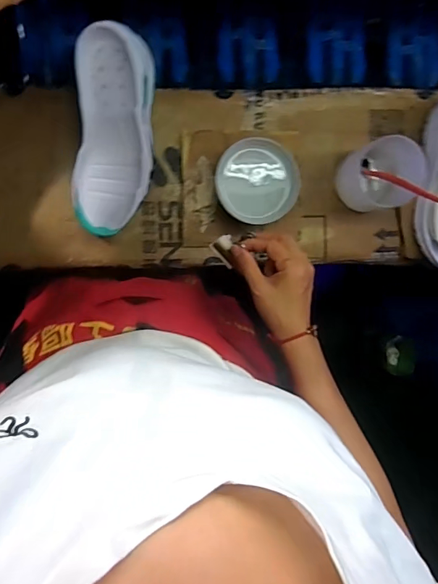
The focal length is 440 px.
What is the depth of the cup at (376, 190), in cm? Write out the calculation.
Opposite edges: (335, 176), (427, 176)
Physical span: about 13.2 cm
Span in pixels = 427 - 335 = 92 px
Distance = focal length * physical span / span in pixels = 440 * 13.2 / 92 = 63.1 cm
